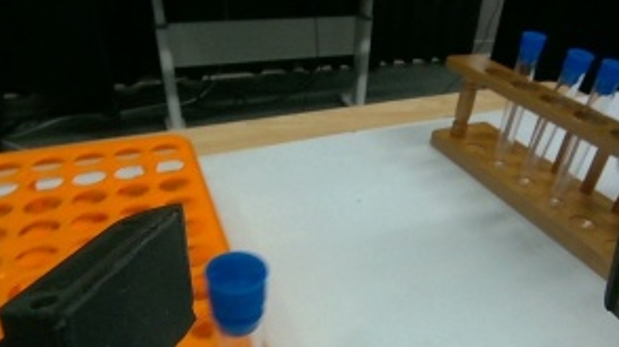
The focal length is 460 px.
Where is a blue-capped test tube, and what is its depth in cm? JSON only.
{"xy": [613, 68], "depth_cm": 28.8}
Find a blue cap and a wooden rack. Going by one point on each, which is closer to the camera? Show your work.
Blue cap: pixel (236, 272), depth ≈ 12.1 cm
Wooden rack: pixel (580, 221), depth ≈ 33.4 cm
Compare the depths: 12.1 < 33.4
Closer: blue cap
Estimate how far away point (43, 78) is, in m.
1.566
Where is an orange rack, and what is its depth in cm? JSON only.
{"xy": [45, 196], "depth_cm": 25.0}
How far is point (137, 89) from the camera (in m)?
2.010
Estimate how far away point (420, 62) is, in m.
2.598
